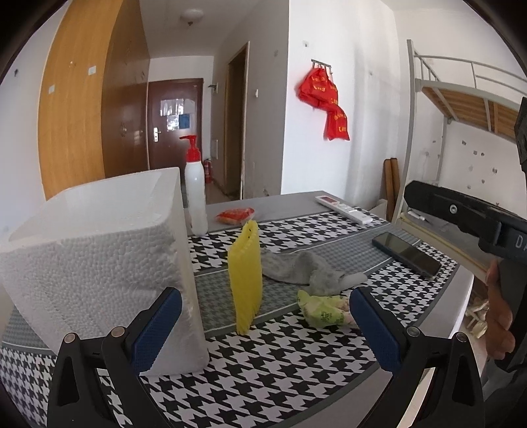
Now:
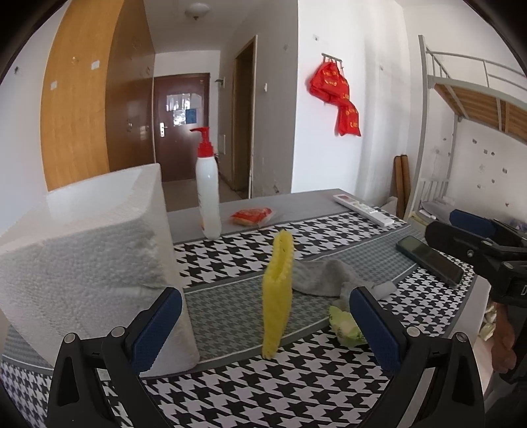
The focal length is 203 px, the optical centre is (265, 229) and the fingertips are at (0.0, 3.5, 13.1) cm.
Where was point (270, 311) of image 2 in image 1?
[239, 292]
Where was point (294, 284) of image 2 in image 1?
[268, 272]
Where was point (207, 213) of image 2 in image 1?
[194, 212]
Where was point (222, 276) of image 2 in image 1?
[206, 267]
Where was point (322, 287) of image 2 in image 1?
[295, 276]
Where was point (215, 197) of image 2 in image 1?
[201, 197]
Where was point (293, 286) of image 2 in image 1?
[267, 274]
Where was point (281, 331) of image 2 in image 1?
[252, 310]
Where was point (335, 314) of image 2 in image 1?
[302, 297]
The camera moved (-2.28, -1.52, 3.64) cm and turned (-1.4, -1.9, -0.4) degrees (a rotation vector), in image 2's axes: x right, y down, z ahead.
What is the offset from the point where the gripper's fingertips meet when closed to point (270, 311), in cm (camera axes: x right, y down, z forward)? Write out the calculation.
Same point in image 1: (239, 292)
Lens distortion: too large to triangulate
Depth by eye: about 13.1 cm
Right of the camera: about 0.3 cm
Down from the camera: about 5.7 cm
From the fingertips = (right, down, depth) - fingertips = (0.3, 5.7, 13.1) - (0.0, 3.5, 13.1) = (0.3, 2.2, 0.0) cm
Between the fingers? no
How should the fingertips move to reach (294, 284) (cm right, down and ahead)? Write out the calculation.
Same point in image 1: (268, 272)
Lens distortion: small
With the camera's turn undone = (268, 272) rotated by (1.4, 1.9, 0.4) degrees = (274, 267)
Parallax in x = 274 - 294 = -20 px
Pixels from centre = 274 - 265 = 9 px
Depth = (focal length * move right - pixels from centre * move ahead) / parallax = (203 * (-2.28) - 9 * 3.64) / (-20) = (-462.84 - 32.76) / (-20) = -495.6 / (-20) = 24.8 cm
Right of the camera: about 3.7 cm
Down from the camera: about 7.1 cm
From the fingertips = (right, down, depth) - fingertips = (3.7, 7.1, 24.8) - (0.0, 3.5, 13.1) = (3.7, 3.6, 11.7) cm
Between the fingers? no
